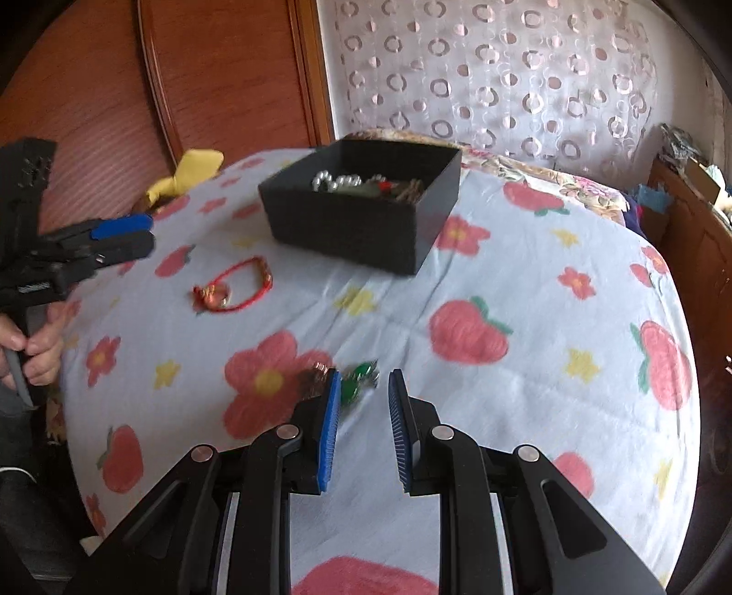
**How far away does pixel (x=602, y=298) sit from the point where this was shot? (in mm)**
Depth: 159 mm.

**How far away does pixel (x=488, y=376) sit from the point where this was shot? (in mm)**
Depth: 135 mm.

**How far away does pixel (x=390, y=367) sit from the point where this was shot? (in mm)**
Depth: 146 mm.

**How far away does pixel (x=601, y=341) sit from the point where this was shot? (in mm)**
Depth: 136 mm.

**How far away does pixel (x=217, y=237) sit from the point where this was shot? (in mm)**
Depth: 257 mm.

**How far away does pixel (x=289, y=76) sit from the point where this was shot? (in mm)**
Depth: 888 mm.

